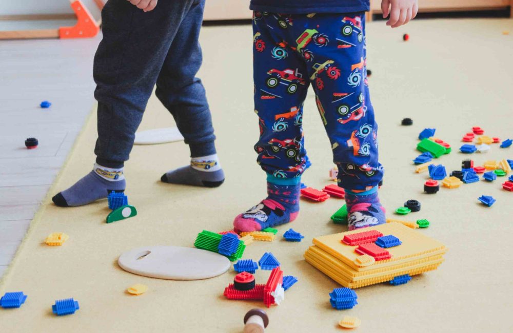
Question: Measure longest side of the green toy block on carpet at (214, 244). Report lengths in feet.
Answer: 0.3 ft end to end.

Question: How far back from the lens is the green toy block on carpet at (214, 244), in feet?
Answer: I'd estimate 5.0 ft.

